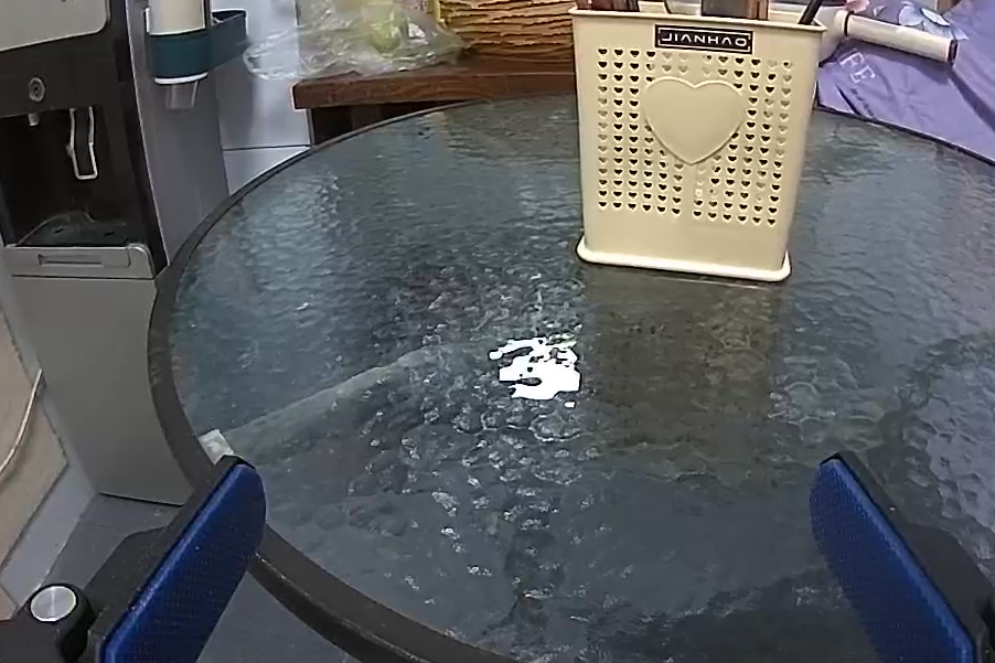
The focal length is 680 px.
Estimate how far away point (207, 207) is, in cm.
102.5
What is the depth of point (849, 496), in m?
0.093
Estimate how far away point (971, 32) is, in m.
0.932
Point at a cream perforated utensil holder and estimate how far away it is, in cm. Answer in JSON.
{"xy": [691, 110], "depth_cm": 36.2}
